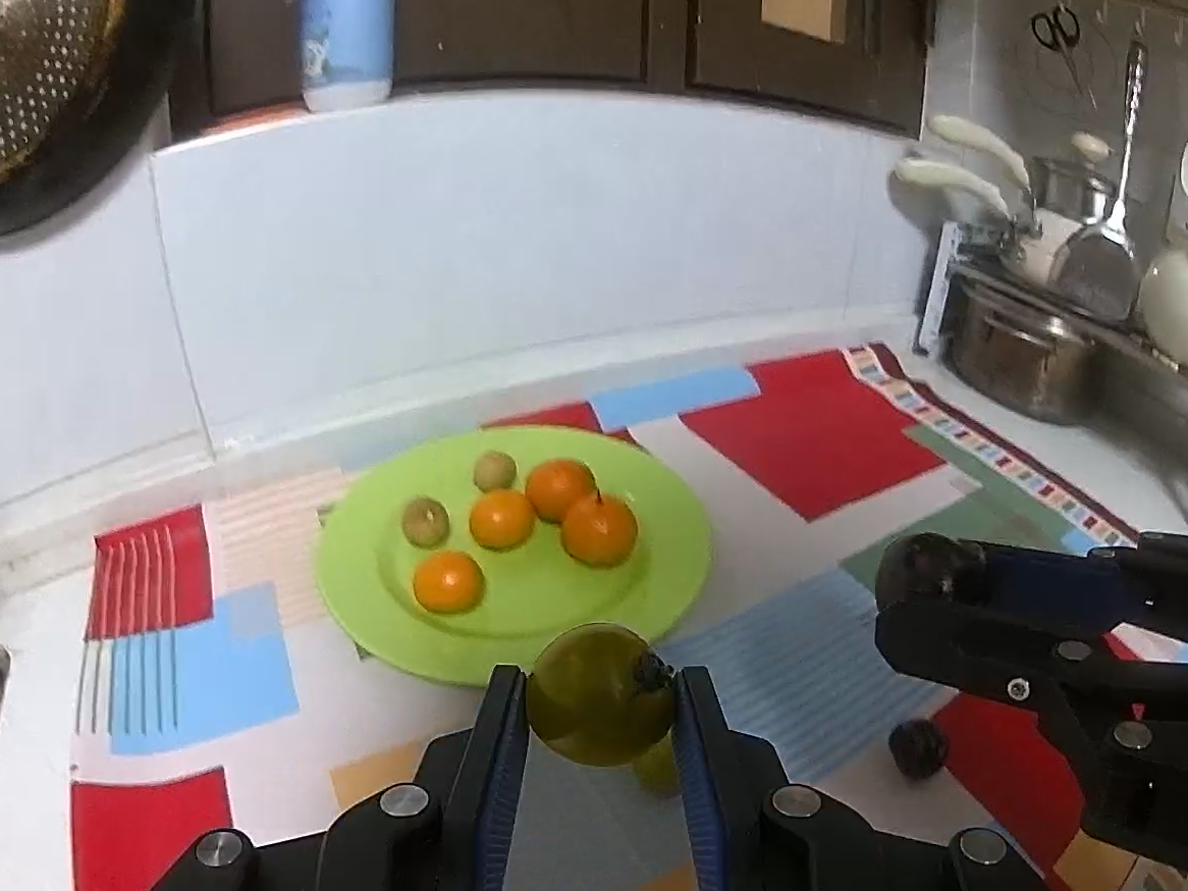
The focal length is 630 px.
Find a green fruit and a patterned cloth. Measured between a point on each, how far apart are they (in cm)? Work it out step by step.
Green fruit: at (600, 695), depth: about 10.7 cm
Patterned cloth: at (198, 668), depth: about 27.3 cm
Difference in the image plane: about 21.5 cm
Depth difference = 27.3 - 10.7 = 16.6 cm
Distance = sqrt(difference in the image plane^2 + depth difference^2) = sqrt(21.5^2 + 16.6^2) = 27.2 cm
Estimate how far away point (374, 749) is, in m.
0.249
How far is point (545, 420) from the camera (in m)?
0.452
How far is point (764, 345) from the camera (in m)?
0.538
